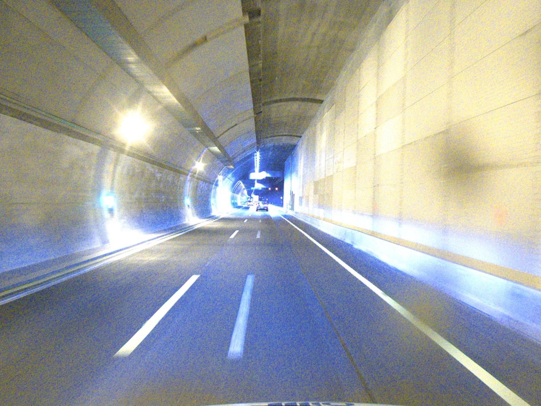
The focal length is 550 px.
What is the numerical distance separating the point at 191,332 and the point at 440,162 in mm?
7968

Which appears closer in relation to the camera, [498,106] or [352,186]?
[498,106]

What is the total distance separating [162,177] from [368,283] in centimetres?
1953

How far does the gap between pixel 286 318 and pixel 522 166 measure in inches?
173

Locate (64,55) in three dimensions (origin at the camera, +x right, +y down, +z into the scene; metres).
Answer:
(-4.47, -3.04, 11.90)

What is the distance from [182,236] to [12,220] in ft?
42.1

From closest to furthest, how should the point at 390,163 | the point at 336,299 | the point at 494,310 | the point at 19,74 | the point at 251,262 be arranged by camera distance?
the point at 494,310, the point at 336,299, the point at 19,74, the point at 251,262, the point at 390,163

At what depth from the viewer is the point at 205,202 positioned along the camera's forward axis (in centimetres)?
5129

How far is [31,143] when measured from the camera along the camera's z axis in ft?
41.0

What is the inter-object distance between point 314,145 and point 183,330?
38.3m

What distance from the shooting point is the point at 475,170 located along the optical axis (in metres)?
10.4

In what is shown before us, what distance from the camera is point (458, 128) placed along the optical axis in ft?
37.3

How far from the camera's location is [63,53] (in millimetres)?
11882

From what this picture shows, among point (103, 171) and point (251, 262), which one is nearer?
point (251, 262)

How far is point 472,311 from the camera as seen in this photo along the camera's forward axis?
783cm

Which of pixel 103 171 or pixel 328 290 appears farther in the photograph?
pixel 103 171

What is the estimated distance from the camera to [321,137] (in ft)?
130

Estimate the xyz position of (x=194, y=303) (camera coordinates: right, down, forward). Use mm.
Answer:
(-1149, 1448, 8290)

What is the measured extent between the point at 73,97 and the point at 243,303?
8003 millimetres

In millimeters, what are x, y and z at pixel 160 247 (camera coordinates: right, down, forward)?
(-3638, 1411, 18143)

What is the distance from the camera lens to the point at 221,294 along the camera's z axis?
359 inches

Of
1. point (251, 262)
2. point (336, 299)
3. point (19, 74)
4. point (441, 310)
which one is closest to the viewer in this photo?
point (441, 310)

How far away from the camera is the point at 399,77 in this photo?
54.7ft
